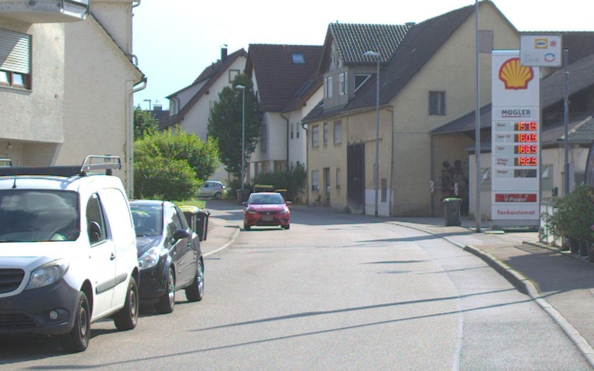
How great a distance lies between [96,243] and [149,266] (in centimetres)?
244

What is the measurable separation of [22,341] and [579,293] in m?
10.4

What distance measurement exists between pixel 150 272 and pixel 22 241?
288 cm

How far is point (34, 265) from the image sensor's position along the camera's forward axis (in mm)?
16447

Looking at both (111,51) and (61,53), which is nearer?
(61,53)

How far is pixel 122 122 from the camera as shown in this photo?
5502 cm

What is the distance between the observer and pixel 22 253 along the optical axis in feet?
54.9

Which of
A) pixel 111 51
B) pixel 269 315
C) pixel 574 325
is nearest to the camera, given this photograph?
pixel 574 325

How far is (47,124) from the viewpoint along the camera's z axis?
4210 centimetres

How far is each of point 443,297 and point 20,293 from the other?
10.5 metres

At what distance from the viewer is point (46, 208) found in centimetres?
1795

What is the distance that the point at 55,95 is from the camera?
42.5 meters

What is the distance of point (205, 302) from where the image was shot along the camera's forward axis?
24851mm

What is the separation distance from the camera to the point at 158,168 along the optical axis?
217 feet

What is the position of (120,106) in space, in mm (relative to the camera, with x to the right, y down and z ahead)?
(-5625, -2502, 55051)

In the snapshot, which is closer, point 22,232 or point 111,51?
point 22,232

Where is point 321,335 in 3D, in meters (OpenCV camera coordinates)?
(0.27, 1.63, 18.94)

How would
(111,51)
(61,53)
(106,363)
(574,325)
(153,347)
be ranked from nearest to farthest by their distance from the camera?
(106,363), (153,347), (574,325), (61,53), (111,51)

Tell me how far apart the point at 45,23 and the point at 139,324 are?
23.1m

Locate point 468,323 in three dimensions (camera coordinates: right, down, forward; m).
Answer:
(2.03, 1.62, 20.31)

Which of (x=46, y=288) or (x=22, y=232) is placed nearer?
(x=46, y=288)

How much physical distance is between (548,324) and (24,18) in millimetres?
23221

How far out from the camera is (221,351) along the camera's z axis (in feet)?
56.1
